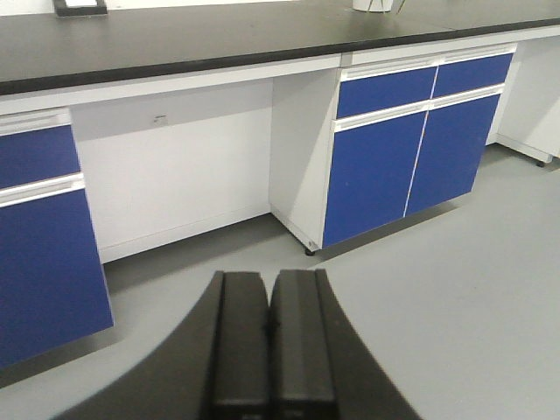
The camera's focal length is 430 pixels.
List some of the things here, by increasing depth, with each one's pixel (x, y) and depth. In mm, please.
- blue and white cabinet: [53, 293]; 1010 mm
- blue and white cabinet: [357, 150]; 1320 mm

